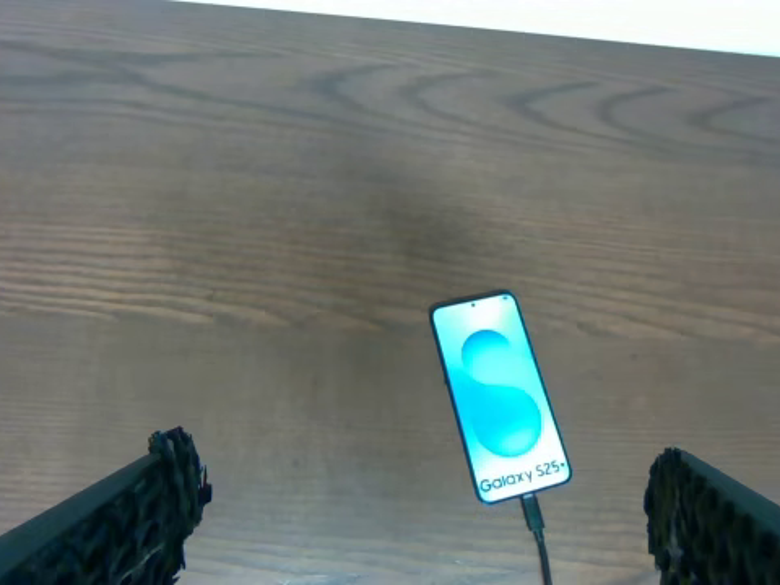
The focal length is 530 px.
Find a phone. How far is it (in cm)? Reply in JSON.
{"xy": [491, 371], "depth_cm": 42.6}
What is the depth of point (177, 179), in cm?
47.3
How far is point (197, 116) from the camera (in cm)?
50.1
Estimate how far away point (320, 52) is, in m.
0.547
